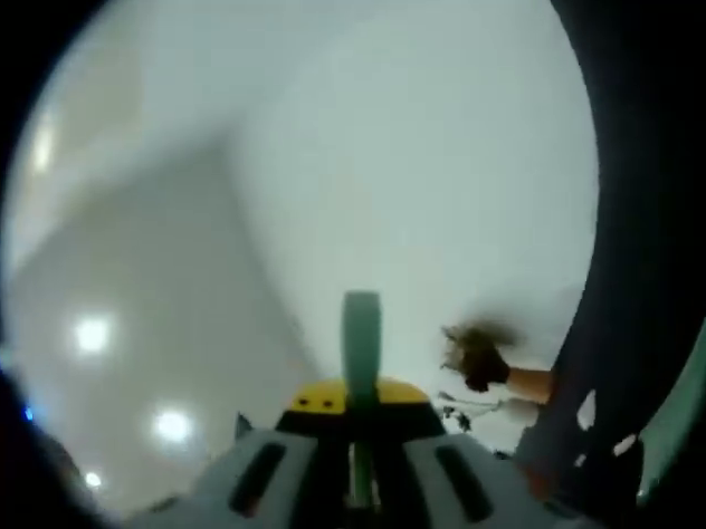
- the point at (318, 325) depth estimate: 136.4 cm
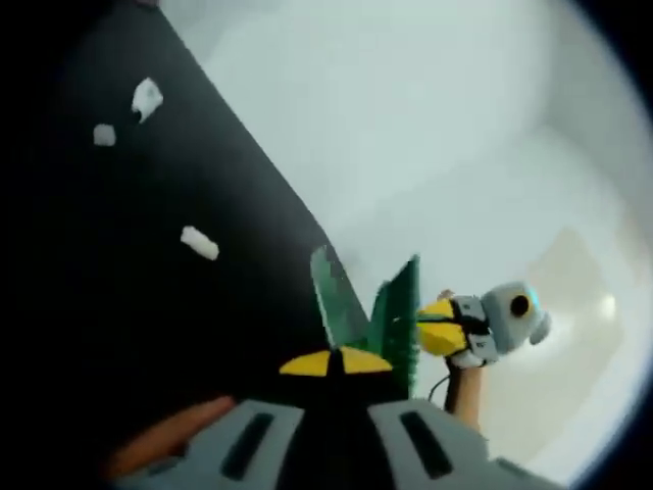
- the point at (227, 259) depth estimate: 13.7 cm
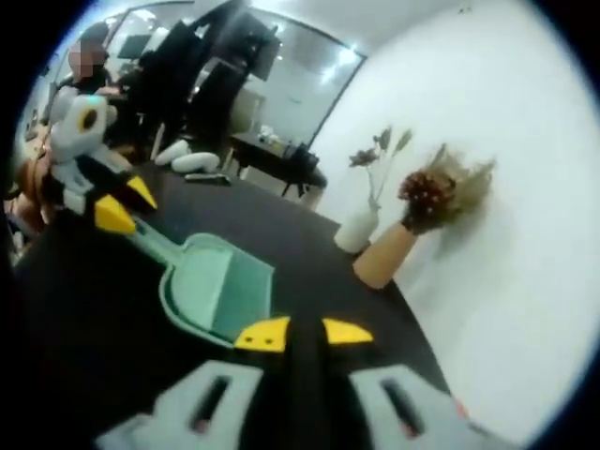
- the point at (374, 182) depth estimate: 43.2 cm
